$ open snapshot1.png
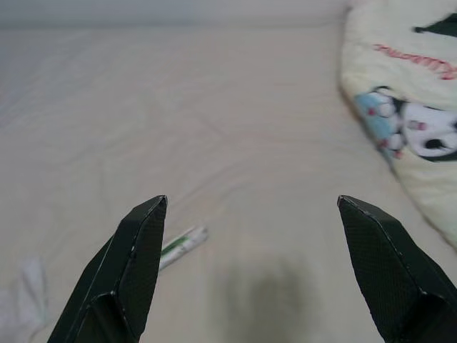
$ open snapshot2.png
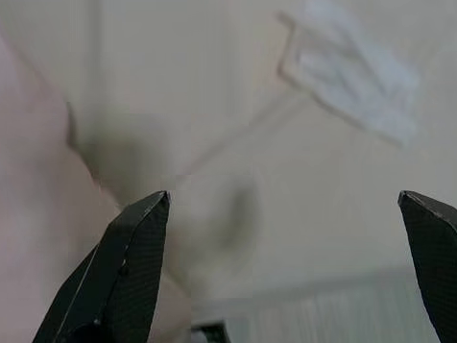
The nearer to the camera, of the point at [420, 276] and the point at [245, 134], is the point at [420, 276].
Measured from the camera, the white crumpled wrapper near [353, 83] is 27.4 centimetres away.
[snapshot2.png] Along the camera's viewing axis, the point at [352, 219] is 26.5 centimetres out.
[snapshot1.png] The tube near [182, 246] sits 41.8 centimetres from the camera.
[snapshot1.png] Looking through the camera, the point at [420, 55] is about 54.2 centimetres away.
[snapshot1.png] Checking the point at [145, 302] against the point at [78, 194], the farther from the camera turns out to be the point at [78, 194].
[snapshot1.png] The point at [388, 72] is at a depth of 51.7 centimetres.
